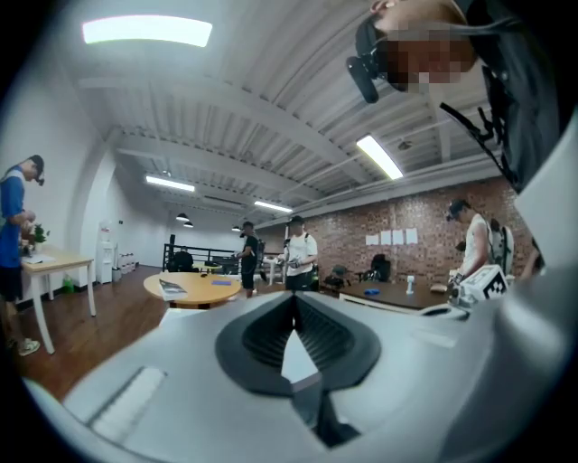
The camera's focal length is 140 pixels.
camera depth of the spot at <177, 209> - 3942mm
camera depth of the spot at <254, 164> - 2818mm
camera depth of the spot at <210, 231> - 4476mm
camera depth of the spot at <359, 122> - 1558mm
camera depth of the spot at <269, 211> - 4876mm
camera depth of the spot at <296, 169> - 2978mm
